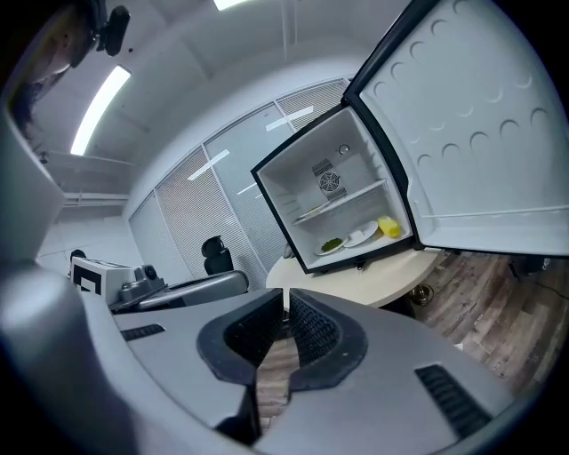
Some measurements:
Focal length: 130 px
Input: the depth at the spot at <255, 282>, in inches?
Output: Its depth is about 65.4 inches.
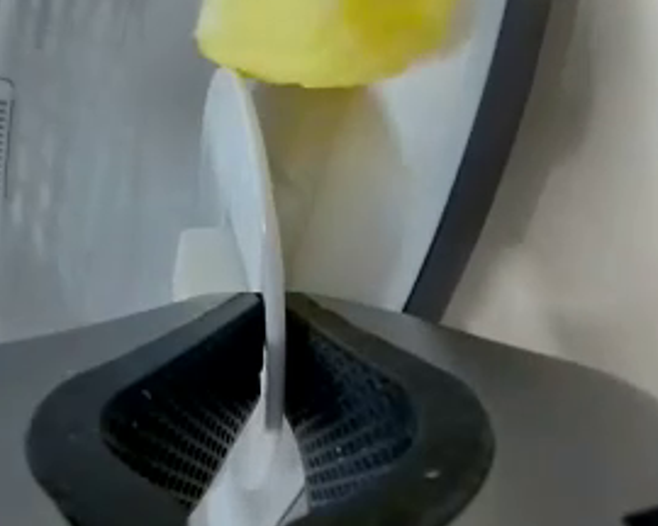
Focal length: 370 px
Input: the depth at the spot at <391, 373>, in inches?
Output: Its depth is about 3.1 inches.
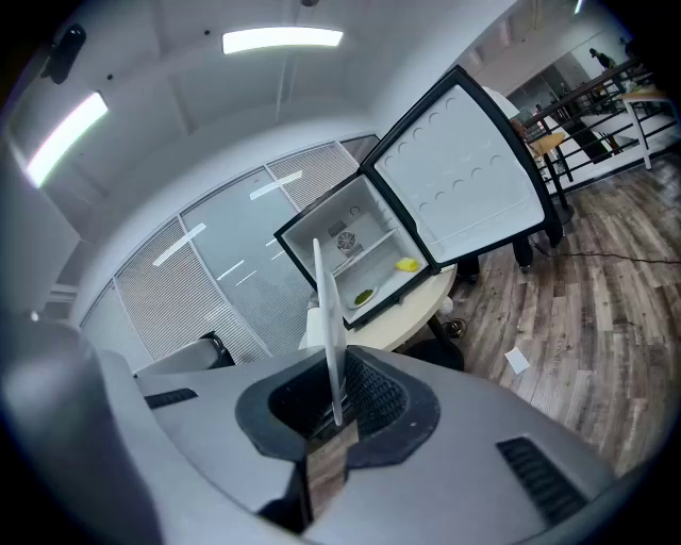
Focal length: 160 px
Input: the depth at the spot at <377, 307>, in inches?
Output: Its depth is about 23.2 inches.
